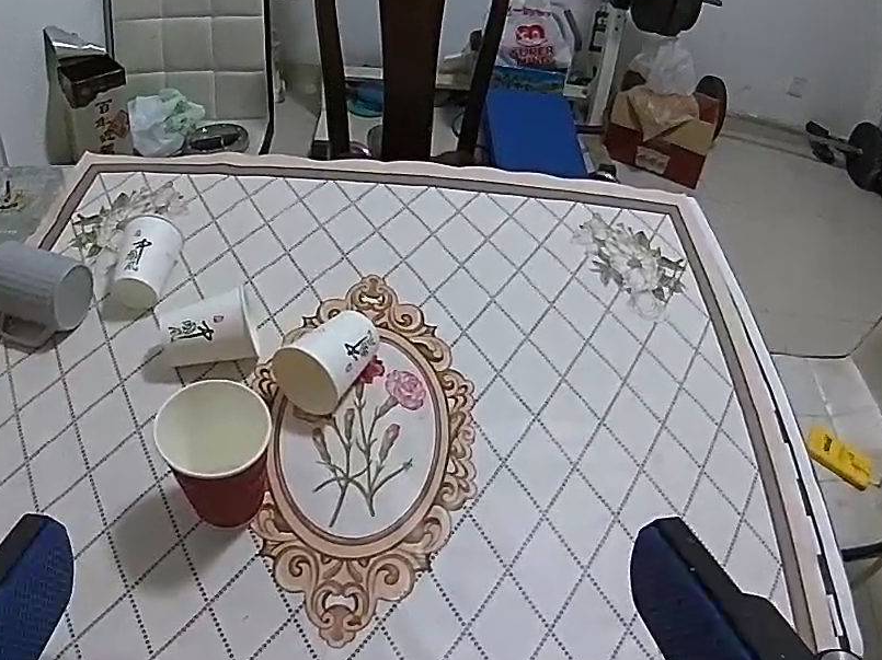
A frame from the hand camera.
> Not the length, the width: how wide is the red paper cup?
8.1 cm
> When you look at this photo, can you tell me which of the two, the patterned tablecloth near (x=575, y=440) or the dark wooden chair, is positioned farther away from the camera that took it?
the dark wooden chair
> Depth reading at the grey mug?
66.3 cm
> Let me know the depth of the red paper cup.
49.3 cm
